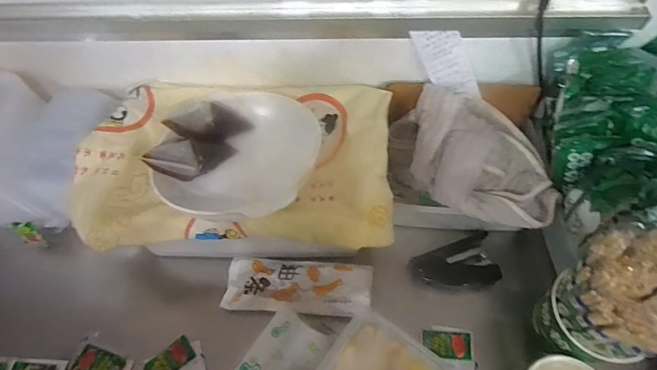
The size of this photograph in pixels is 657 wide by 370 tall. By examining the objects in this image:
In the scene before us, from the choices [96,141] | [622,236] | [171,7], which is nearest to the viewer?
[622,236]

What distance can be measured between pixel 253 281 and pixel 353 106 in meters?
0.291

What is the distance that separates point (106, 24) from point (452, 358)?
62.2 centimetres

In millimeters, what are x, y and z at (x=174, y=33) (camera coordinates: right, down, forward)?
(-209, -206, 549)

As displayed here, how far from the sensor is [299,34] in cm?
63.2

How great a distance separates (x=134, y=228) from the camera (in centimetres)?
49.5

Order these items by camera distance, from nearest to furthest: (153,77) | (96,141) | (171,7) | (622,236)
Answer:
1. (622,236)
2. (171,7)
3. (96,141)
4. (153,77)

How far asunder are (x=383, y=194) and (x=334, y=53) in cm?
21.1

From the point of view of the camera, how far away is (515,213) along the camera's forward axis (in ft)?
1.774

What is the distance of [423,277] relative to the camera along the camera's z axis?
59.9 cm

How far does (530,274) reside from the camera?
0.634 m

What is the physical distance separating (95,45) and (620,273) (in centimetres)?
67.1

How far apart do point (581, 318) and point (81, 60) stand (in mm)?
720

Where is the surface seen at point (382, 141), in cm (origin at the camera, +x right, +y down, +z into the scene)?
(7.2, -5.9, 54.1)

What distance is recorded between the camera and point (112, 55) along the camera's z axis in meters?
0.561

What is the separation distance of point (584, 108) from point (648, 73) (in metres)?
0.071

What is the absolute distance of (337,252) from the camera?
61.4 cm

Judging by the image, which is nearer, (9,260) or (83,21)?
(83,21)

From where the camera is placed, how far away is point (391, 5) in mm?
475

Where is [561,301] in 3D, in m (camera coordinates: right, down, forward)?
(0.271, 0.135, 0.470)

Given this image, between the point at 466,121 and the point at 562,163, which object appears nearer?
the point at 562,163

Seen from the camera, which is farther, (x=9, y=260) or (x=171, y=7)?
(x=9, y=260)

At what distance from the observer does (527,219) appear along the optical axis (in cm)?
53.7
